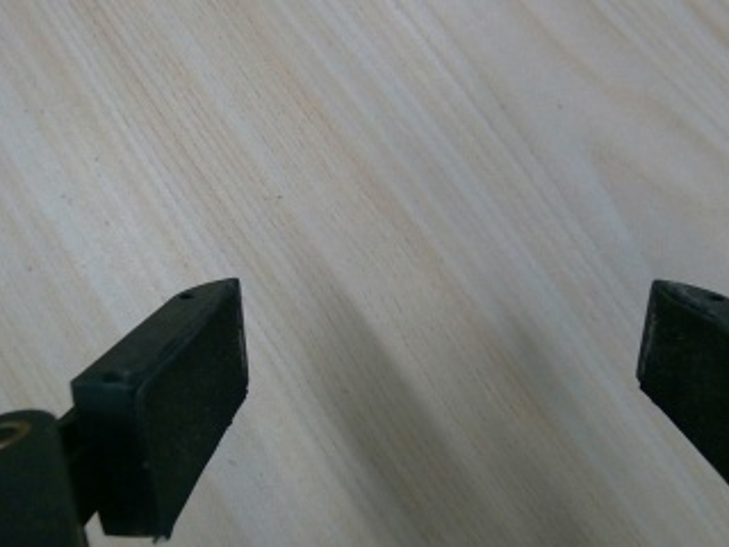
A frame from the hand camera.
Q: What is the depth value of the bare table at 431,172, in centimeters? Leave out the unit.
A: 13.6
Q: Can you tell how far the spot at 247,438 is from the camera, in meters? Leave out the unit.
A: 0.130
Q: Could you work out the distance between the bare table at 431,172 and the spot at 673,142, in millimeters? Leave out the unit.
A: 68
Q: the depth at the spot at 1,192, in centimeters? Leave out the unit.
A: 14.4
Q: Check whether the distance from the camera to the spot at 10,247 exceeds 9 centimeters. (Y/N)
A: Y
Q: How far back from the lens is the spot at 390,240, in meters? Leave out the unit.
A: 0.134
